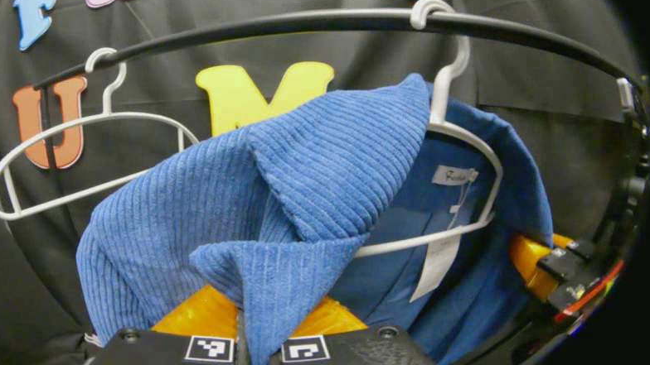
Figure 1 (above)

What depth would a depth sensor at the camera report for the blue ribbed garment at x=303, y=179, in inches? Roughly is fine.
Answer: 4 inches
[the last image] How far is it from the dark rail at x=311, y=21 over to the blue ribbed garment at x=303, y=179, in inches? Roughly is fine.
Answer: 5 inches
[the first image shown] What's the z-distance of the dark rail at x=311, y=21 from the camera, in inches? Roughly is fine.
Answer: 6 inches
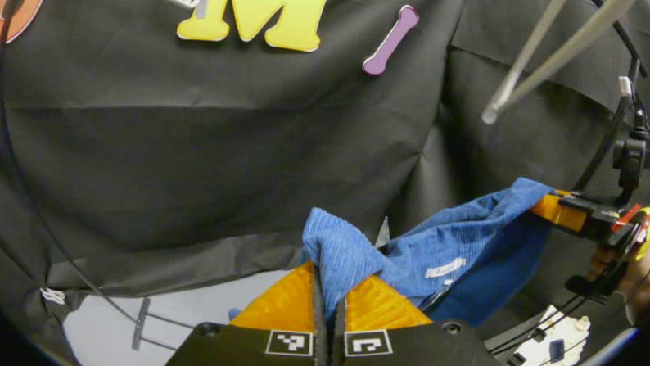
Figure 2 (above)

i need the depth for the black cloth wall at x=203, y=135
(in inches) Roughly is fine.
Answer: 21 inches
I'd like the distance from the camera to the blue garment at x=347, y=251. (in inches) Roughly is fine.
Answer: 5 inches
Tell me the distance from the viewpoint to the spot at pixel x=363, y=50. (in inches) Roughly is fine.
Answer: 24 inches
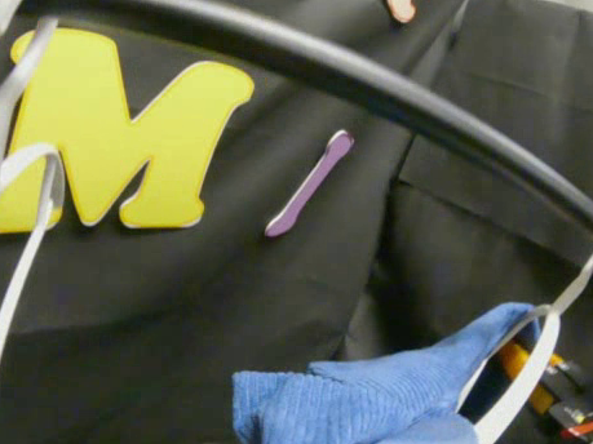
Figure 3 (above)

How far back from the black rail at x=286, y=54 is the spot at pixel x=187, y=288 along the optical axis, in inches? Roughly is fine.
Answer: 22 inches
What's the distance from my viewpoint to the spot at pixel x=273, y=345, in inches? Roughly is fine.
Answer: 37 inches
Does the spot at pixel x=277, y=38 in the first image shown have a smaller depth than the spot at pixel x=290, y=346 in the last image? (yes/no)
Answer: yes
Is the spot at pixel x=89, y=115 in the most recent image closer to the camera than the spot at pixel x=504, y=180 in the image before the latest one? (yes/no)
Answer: yes
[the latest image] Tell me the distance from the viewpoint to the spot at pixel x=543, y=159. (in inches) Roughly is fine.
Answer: 30 inches
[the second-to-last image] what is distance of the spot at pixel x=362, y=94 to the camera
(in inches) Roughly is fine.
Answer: 28 inches
